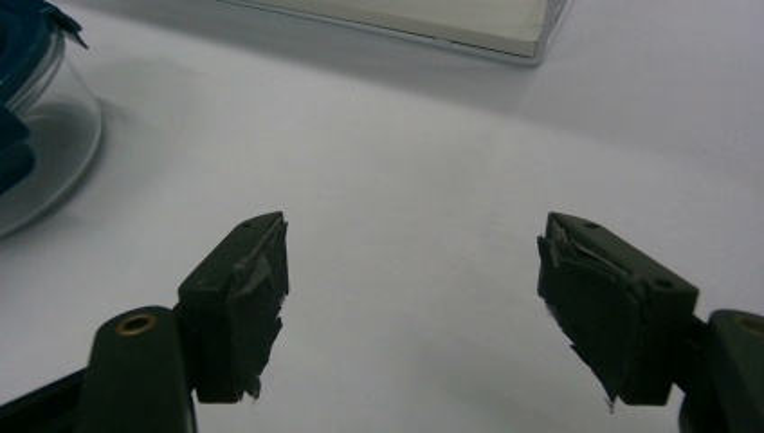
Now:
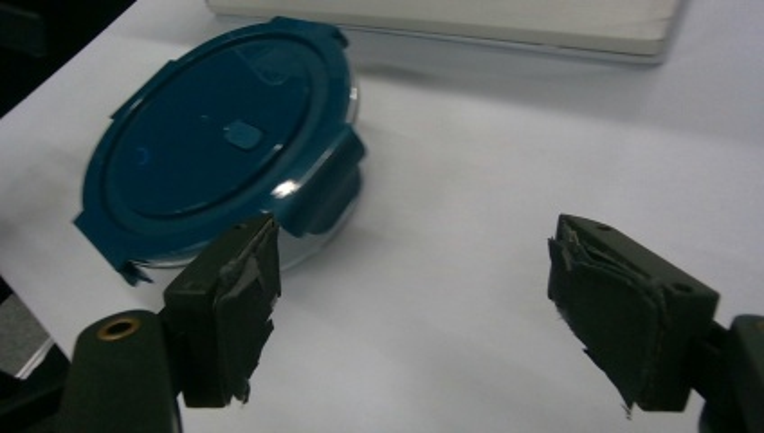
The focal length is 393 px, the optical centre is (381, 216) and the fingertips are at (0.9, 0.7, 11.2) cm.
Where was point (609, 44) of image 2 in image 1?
[493, 42]
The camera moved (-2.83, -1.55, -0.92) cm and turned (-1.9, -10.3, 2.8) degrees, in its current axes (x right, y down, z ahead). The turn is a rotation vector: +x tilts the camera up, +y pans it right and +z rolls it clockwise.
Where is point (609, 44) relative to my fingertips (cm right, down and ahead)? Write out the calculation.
In image 1: (493, 42)
Lens distortion: small
With the camera's turn undone = (493, 42) rotated by (1.9, 10.3, -2.8) degrees = (567, 6)
Shift in x = 567 − 609 = -42 px
Pixels from centre = 567 − 381 = 186 px
Depth = (focal length × move right − pixels from centre × move ahead) / shift = (393 × (-2.83) − 186 × (-0.92)) / (-42) = (-1112.19 − (-171.12)) / (-42) = -941.07 / (-42) = 22.4 cm
Right of the camera ≈ 13.2 cm
Down from the camera ≈ -9.9 cm
Offset = (right, down, depth) − fingertips = (13.2, -9.9, 22.4) − (0.9, 0.7, 11.2) = (12.3, -10.6, 11.2) cm
If I closed now, would that point be between the fingertips? no
